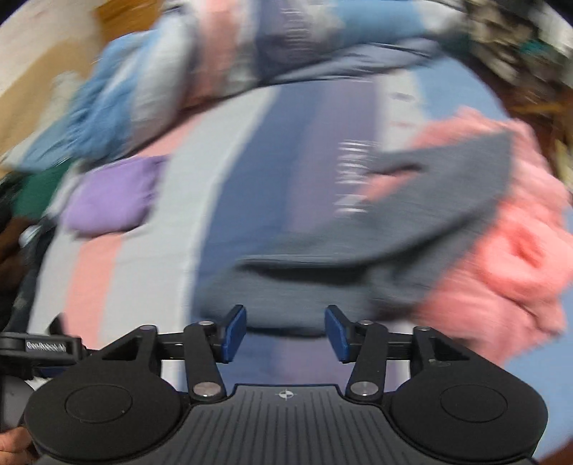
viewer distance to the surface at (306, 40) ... 560 mm
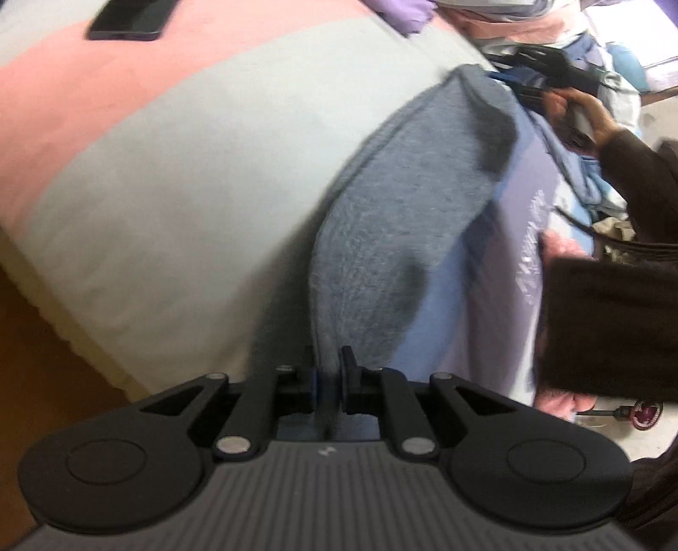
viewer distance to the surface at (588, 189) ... 821 mm
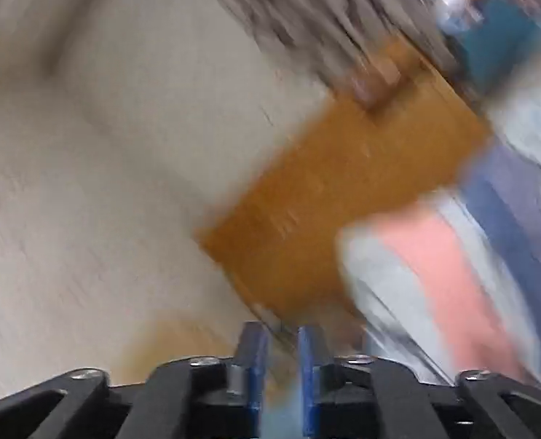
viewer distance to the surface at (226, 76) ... 2745 mm
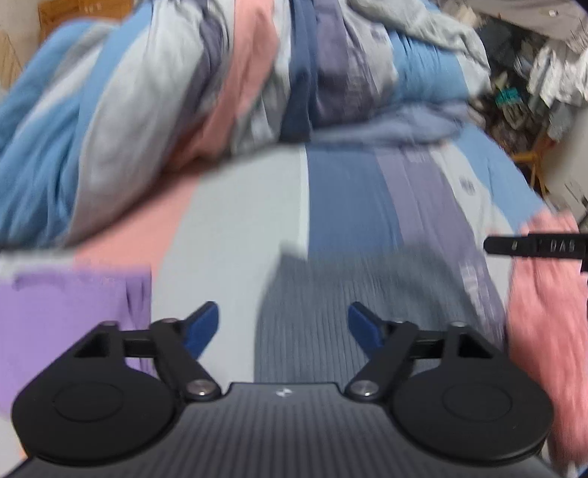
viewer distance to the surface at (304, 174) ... 553 mm
